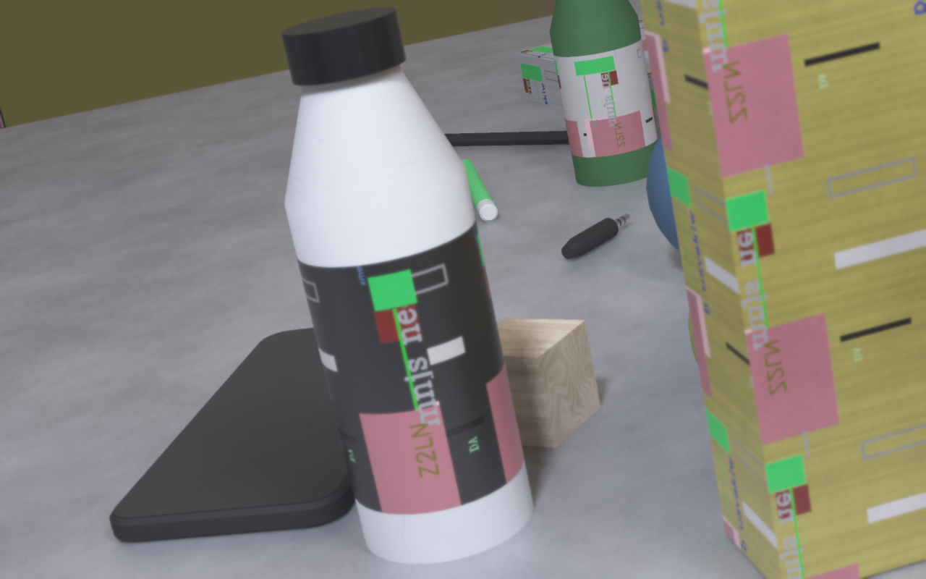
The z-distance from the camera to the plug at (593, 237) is 64.7 cm.
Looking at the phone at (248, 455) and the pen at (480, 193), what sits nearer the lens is the phone.
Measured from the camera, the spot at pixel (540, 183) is 77.6 cm away.
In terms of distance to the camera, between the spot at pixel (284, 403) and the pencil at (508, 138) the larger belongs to the pencil at (508, 138).
